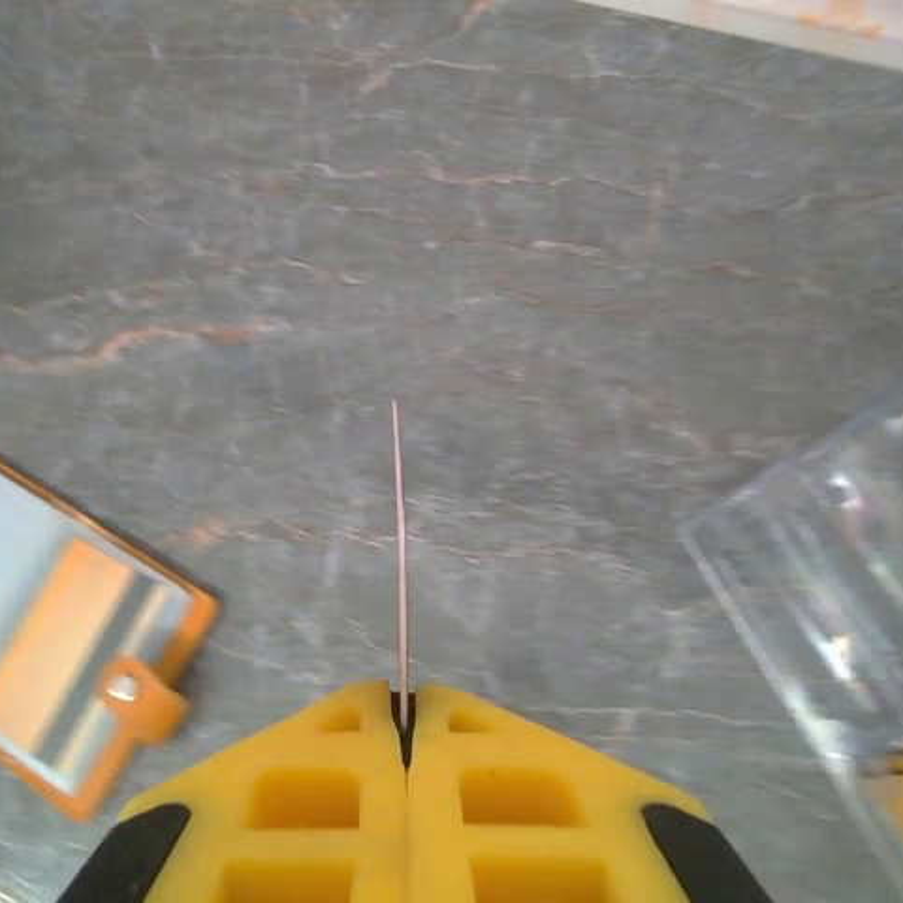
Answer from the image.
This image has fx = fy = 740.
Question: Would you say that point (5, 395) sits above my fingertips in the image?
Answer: Yes.

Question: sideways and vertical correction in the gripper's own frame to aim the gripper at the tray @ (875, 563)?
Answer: To center the tray @ (875, 563) on the tool axis, the gripper moves 18.6 cm right and 9.9 cm down.

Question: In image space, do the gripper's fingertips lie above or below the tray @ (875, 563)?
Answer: The gripper's fingertips appear below the tray @ (875, 563) in the image.

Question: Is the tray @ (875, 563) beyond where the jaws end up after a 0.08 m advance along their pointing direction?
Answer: Yes.

